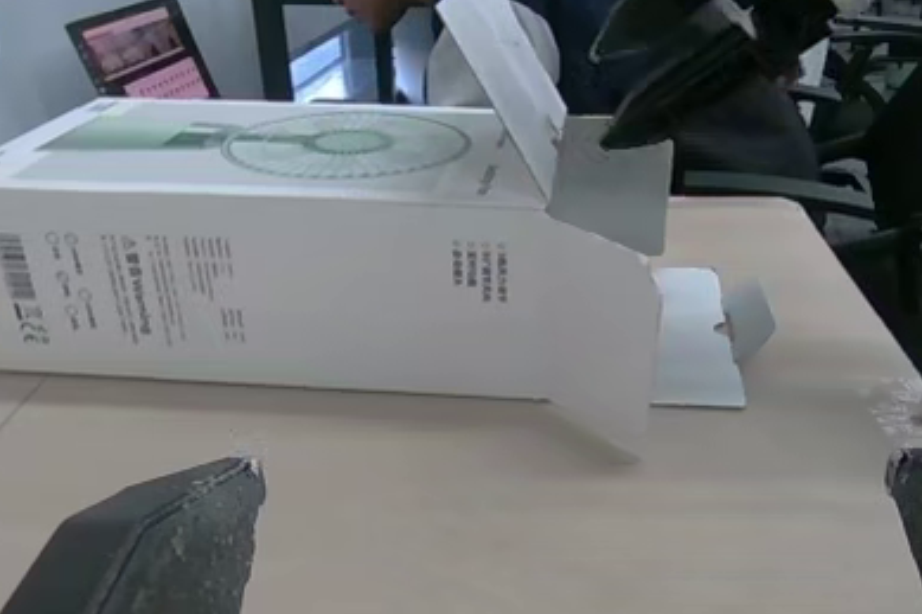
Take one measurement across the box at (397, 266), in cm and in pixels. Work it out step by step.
Actual span: about 26.0 cm
Edge pixels: (89, 374), (667, 172)
Span in the image = sqrt((667 - 89)^2 + (374 - 172)^2) = 612 px
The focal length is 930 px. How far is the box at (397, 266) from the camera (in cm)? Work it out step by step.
Depth = focal length * actual span / span in the image = 930 * 26.0 / 612 = 39.5 cm
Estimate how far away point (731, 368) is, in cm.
42.3
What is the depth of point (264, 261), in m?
0.363
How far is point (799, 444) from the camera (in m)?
0.372
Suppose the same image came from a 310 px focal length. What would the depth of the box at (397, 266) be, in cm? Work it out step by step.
Depth = focal length * actual span / span in the image = 310 * 26.0 / 612 = 13.2 cm
